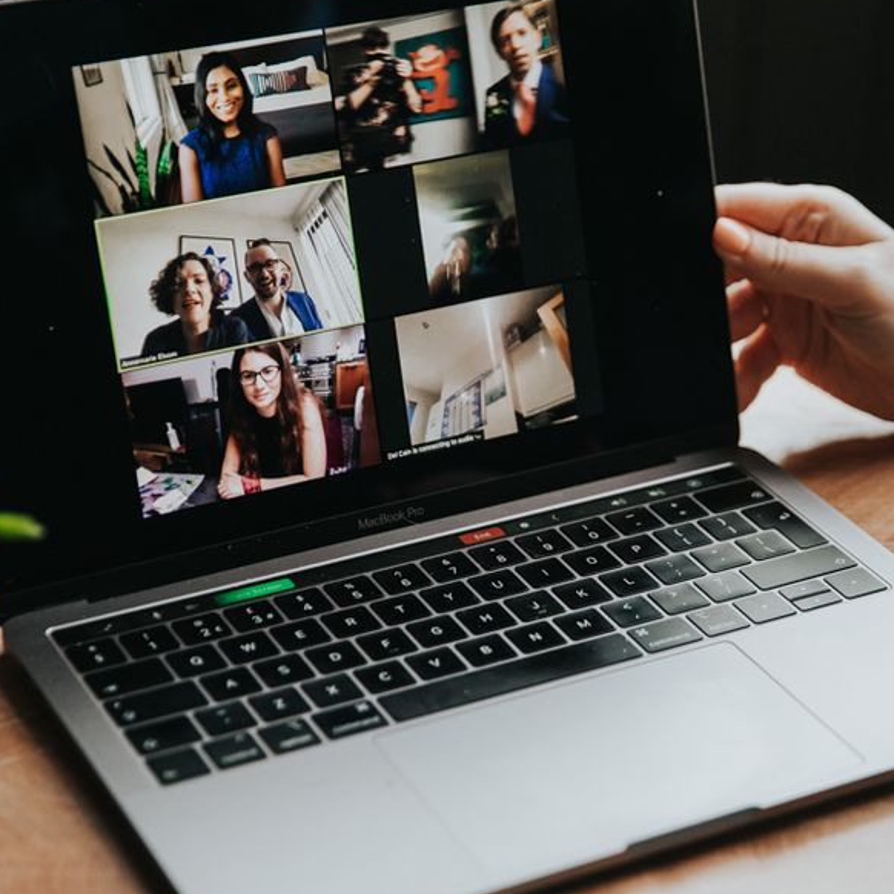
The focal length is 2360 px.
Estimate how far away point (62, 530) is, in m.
0.780
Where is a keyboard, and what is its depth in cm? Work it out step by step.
Pixel: (455, 619)
Opposite edges: (99, 699), (824, 539)
Apparent size = √((824 − 99)² + (699 − 539)²) = 742 px
Actual size ≈ 24.5 cm
Distance = focal length × actual size / apparent size = 2360 × 24.5 / 742 = 77.9 cm
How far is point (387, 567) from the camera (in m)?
0.804
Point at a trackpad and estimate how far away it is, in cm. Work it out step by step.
Pixel: (613, 758)
Opposite edges: (420, 790), (834, 735)
Apparent size = √((834 − 420)² + (790 − 735)²) = 418 px
Actual size ≈ 12.8 cm
Distance = focal length × actual size / apparent size = 2360 × 12.8 / 418 = 72.3 cm
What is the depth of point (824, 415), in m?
0.942
